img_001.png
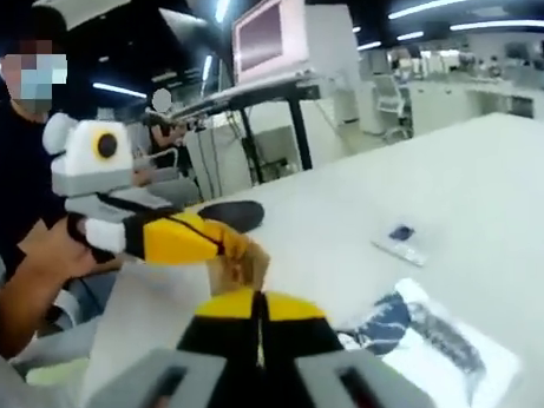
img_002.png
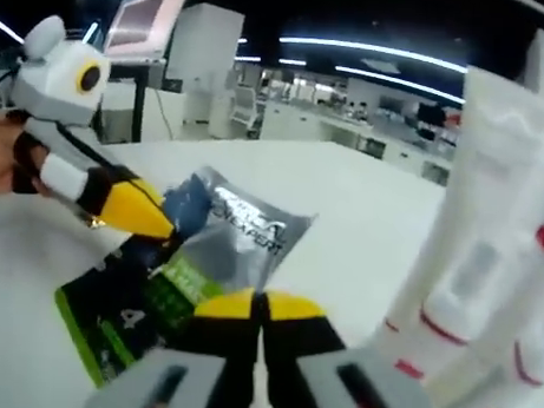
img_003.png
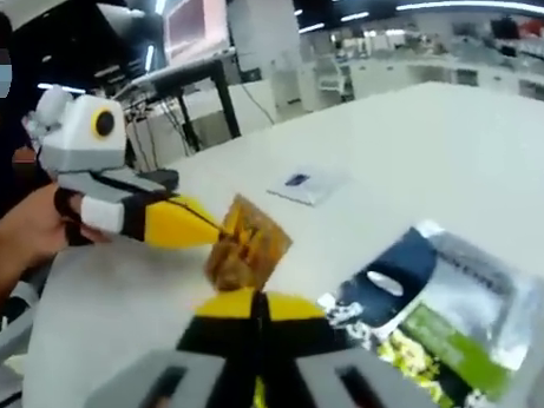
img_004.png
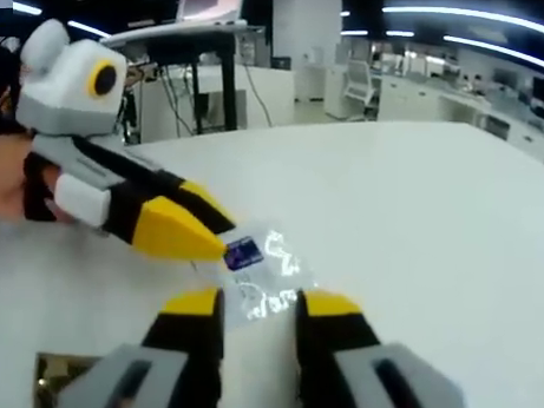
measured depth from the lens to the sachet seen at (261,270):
6.2 in.
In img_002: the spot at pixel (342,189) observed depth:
19.9 in.
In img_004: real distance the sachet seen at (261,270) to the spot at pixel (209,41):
19.8 in.
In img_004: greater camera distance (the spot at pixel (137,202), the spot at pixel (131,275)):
The spot at pixel (131,275).
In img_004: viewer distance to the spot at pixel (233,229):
7.0 in.
